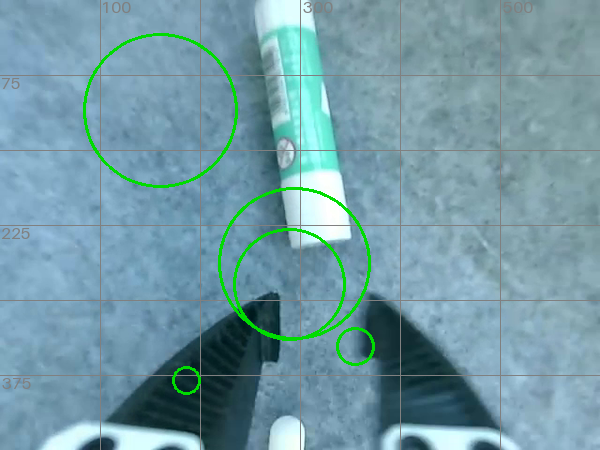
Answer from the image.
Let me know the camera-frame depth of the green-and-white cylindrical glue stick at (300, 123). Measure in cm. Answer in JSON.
{"value_cm": 13.0}
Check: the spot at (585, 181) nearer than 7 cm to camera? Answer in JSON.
{"value": false}
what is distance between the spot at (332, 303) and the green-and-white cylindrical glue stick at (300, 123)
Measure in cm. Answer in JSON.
{"value_cm": 6.0}
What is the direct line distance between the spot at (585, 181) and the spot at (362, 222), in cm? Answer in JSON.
{"value_cm": 8.1}
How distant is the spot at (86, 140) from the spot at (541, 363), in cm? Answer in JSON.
{"value_cm": 17.2}
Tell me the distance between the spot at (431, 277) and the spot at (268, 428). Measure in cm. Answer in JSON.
{"value_cm": 7.3}
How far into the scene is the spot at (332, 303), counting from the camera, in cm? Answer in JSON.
{"value_cm": 14.2}
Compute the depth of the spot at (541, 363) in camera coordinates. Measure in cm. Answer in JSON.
{"value_cm": 14.2}
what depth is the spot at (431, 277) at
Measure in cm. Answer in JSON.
{"value_cm": 14.4}
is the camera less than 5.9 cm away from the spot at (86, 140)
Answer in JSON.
{"value": false}
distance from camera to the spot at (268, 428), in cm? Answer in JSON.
{"value_cm": 13.6}
